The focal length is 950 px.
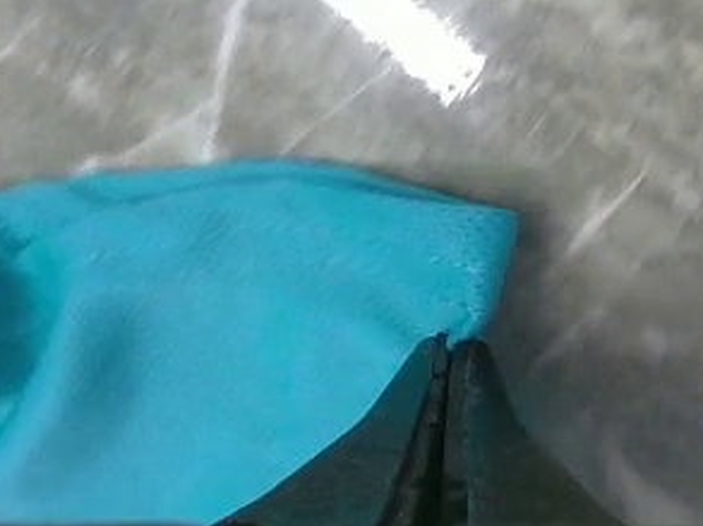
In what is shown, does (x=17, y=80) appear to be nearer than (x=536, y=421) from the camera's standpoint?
No

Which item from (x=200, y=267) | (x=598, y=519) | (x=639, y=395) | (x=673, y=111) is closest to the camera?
(x=598, y=519)

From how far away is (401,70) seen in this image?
0.141m

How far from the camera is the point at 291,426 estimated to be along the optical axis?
6.93 inches

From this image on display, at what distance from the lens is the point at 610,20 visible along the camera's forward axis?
0.403ft

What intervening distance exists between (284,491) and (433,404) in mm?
29

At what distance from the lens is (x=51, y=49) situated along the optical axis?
0.170 meters

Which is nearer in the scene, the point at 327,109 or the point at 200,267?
the point at 327,109

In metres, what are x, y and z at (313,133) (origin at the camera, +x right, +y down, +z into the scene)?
(-0.006, -0.021, 0.153)

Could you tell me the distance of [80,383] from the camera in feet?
0.626

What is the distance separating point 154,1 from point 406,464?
0.312ft

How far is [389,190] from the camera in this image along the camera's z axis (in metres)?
0.149

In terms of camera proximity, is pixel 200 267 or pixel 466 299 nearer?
pixel 466 299

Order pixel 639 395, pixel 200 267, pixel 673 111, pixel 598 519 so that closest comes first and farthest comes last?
1. pixel 598 519
2. pixel 673 111
3. pixel 639 395
4. pixel 200 267

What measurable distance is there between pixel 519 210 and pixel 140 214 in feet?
0.229

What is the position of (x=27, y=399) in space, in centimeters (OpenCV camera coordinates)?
(-6.3, 2.7, 19.9)

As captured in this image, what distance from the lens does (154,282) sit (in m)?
0.177

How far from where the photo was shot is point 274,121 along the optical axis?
0.509 feet

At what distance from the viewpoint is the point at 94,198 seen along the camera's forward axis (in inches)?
7.02

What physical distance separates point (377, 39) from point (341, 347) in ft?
0.173

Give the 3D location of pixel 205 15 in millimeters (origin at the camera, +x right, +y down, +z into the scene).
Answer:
(-23, -39, 153)

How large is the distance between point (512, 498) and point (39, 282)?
0.425 feet

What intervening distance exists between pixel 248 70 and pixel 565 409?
0.075 meters
